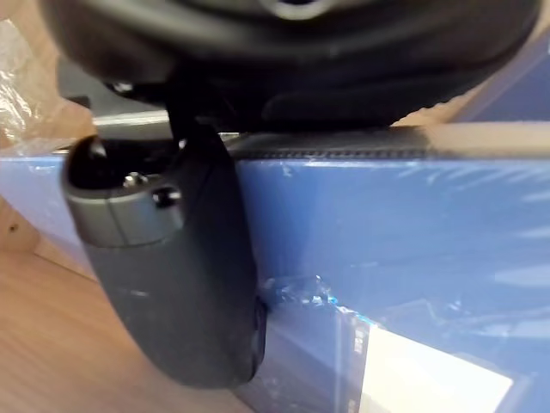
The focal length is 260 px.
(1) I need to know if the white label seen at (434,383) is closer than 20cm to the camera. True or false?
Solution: true
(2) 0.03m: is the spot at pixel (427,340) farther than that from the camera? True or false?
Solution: true
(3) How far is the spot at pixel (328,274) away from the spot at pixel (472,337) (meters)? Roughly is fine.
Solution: Somewhere around 0.04m.
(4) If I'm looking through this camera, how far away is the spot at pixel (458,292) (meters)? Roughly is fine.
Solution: About 0.06m from the camera.
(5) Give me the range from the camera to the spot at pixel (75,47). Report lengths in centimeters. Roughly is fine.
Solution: The depth is 4cm.
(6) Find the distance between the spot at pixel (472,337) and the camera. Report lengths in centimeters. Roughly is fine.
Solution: It's roughly 7cm from the lens.
